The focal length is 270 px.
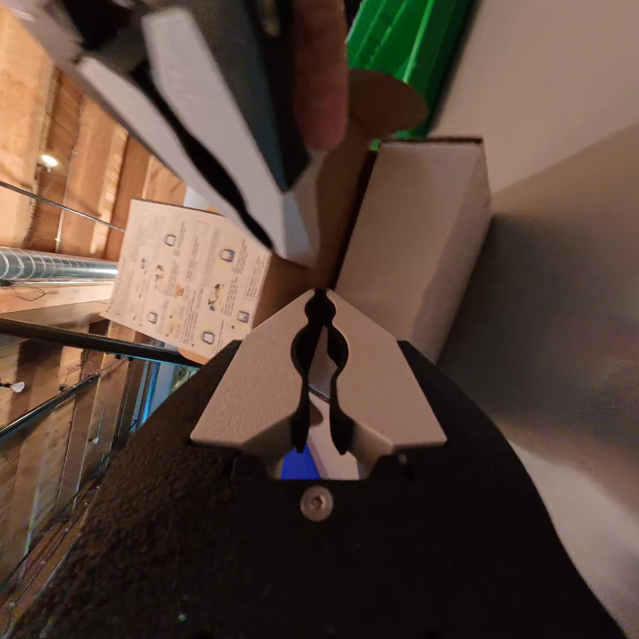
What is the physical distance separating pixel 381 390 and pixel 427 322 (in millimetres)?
89

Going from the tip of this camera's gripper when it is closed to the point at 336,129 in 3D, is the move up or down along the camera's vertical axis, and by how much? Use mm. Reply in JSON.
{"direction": "up", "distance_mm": 48}

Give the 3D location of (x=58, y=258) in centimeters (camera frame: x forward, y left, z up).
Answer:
(259.2, 252.7, 59.4)

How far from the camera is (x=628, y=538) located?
4.11 inches

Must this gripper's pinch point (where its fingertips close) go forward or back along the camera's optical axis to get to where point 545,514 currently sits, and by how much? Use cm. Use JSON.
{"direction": "back", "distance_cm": 10.1}

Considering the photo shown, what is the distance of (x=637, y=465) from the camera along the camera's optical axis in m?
0.107

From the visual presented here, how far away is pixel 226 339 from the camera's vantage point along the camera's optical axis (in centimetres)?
55.0

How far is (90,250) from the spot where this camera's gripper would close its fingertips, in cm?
491.6

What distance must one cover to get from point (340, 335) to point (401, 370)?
0.085 ft

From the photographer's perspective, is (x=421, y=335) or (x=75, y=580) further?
(x=421, y=335)

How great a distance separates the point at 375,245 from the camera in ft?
0.480

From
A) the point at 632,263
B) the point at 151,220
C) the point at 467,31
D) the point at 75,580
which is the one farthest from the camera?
the point at 151,220

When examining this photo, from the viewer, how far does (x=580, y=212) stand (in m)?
0.148

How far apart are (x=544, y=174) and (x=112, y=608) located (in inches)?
10.18

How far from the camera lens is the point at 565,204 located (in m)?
0.156

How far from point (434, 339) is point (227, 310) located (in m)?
0.452

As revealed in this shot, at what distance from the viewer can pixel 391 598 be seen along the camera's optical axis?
0.040m

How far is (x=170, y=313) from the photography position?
1.914 ft

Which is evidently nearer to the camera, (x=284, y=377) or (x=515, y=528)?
(x=515, y=528)

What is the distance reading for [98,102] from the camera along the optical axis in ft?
0.303

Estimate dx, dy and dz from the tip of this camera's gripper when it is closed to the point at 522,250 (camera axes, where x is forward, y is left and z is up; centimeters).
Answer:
(2.3, -13.3, 3.1)

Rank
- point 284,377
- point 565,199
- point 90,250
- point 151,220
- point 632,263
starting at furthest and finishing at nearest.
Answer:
point 90,250 → point 151,220 → point 565,199 → point 632,263 → point 284,377

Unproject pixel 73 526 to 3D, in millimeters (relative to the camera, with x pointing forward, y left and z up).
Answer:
(4996, 4586, -3854)

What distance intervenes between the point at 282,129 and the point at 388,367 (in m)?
0.072

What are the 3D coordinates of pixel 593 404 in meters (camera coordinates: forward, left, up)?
(0.124, -0.127, -0.039)

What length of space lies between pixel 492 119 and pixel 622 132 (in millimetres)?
120

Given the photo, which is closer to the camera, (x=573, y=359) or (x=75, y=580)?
(x=75, y=580)
